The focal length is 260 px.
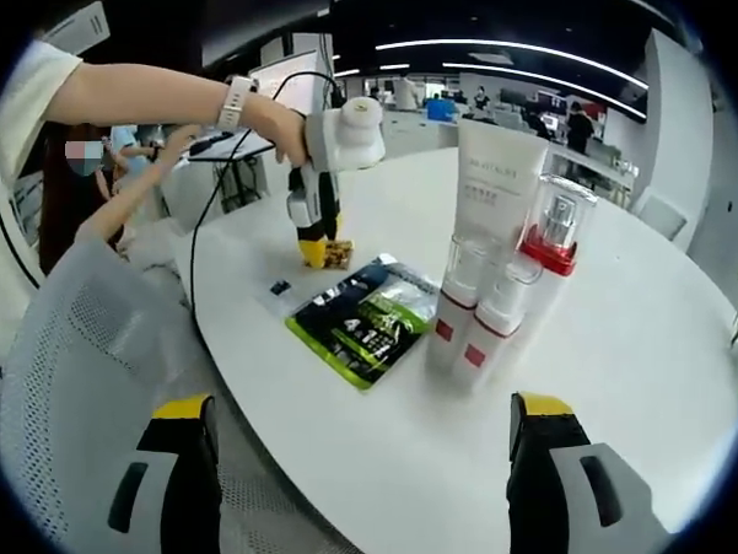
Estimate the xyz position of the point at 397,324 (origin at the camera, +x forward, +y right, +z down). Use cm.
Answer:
(25.1, 2.8, 4.7)

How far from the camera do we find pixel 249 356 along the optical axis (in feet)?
0.734

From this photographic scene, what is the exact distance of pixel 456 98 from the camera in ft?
12.499

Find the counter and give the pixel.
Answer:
[662,344]

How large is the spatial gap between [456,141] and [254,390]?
2834mm

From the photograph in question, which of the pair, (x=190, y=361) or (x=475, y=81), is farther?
(x=475, y=81)

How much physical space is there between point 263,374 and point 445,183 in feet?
1.914

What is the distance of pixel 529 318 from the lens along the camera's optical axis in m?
0.147

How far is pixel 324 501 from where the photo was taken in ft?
0.410

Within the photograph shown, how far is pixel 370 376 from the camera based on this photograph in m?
0.207

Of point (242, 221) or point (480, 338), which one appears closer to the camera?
point (480, 338)

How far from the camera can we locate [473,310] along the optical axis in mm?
156

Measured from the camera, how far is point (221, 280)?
31.9 centimetres

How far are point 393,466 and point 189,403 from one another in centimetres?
14.0

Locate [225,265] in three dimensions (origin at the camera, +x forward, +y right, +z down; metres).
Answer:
(0.345, -0.213, -0.018)

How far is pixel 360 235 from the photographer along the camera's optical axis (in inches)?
15.63

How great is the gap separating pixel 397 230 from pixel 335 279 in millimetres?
150
